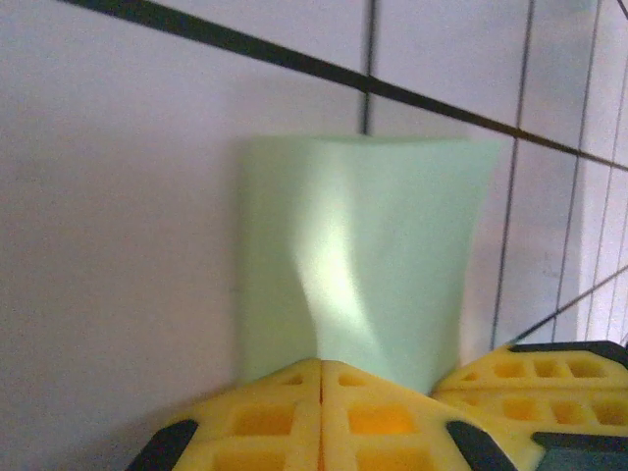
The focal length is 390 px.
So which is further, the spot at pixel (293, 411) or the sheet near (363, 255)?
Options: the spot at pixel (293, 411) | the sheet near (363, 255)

the sheet near (363, 255)

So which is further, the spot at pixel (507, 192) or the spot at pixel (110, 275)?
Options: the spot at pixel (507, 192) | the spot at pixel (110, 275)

the spot at pixel (507, 192)

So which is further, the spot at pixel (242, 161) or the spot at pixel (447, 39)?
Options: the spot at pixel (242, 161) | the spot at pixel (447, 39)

the spot at pixel (447, 39)

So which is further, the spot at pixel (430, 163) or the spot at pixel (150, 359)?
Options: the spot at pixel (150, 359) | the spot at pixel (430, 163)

the spot at pixel (430, 163)

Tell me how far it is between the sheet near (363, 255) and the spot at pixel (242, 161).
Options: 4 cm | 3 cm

4 cm

